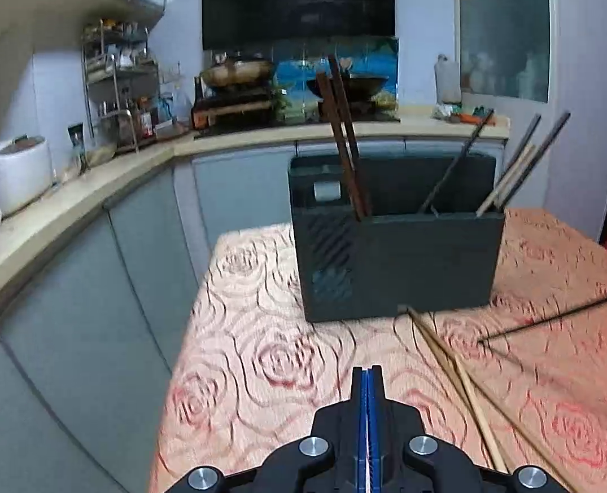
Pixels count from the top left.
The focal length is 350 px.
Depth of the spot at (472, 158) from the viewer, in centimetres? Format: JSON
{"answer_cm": 31.8}
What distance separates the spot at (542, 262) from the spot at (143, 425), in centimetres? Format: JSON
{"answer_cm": 94.7}
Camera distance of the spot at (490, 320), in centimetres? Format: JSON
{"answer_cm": 32.8}
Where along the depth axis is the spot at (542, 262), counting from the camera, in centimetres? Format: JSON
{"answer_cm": 42.4}
